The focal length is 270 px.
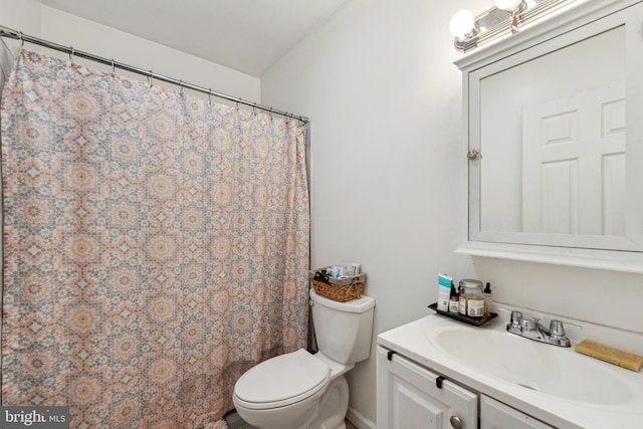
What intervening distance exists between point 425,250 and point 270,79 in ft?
6.54

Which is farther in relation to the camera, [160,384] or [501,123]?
[160,384]

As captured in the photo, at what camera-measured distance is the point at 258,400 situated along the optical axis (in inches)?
44.5

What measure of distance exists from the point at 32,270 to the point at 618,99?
2111mm

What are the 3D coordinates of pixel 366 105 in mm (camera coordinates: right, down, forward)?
(250, -606, 1499)

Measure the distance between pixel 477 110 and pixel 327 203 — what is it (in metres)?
1.01

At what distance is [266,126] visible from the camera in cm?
177

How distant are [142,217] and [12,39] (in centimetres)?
92

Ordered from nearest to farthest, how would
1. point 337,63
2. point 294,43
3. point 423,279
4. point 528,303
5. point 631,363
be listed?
point 631,363 < point 528,303 < point 423,279 < point 337,63 < point 294,43

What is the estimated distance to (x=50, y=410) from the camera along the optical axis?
1.15m

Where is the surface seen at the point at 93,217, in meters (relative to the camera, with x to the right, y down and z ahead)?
(-1.05, 0.01, 1.24)

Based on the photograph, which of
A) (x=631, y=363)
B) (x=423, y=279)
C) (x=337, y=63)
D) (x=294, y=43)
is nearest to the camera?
(x=631, y=363)

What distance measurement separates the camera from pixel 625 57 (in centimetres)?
72

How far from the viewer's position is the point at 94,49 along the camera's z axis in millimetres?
1797

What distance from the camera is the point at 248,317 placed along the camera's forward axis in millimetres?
1701

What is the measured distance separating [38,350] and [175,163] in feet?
3.24

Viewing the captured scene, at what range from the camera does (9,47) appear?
3.85 feet

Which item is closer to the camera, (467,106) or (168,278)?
(467,106)

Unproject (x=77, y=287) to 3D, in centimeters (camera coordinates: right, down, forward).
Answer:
(-109, 33, 121)

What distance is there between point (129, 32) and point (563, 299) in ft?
9.36

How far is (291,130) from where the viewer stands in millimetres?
1861

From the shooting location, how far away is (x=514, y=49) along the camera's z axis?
2.98ft

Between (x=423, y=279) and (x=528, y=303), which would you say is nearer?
(x=528, y=303)
